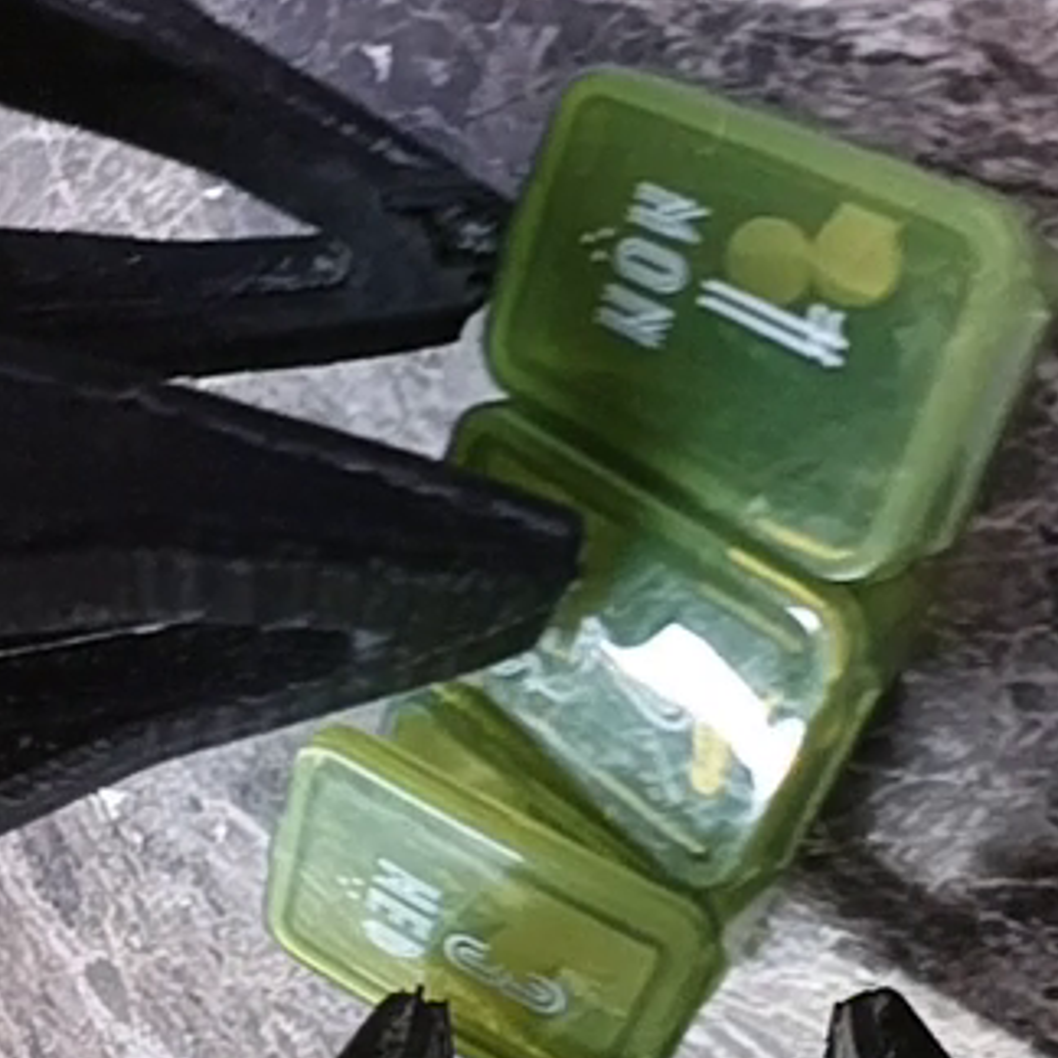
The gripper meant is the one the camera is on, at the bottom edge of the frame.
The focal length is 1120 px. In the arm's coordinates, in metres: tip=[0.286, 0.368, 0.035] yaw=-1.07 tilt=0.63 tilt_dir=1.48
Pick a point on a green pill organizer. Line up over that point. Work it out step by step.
Green pill organizer: at (765, 341)
Where the gripper would land: (639, 1045)
Offset right in the picture ≈ 0.013 m
Offset up in the picture ≈ 0.063 m
Picture right, in the arm's axes = (cos(yaw), sin(yaw)) = (cos(-1.07), sin(-1.07)) = (0.480, -0.877)
Picture up, in the arm's axes = (-sin(yaw), cos(yaw)) = (0.877, 0.480)
Move = offset right × picture right + offset up × picture up = 0.013 × (0.480, -0.877) + 0.063 × (0.877, 0.480) = (0.061, 0.019) m
Goal = tip + move = (0.286, 0.368) + (0.061, 0.019) = (0.347, 0.387) m
Length of the move = √(0.061² + 0.019²) = 0.064 m
Already lined up (within 0.02 m)? 0.064 ≥ 0.02, so no
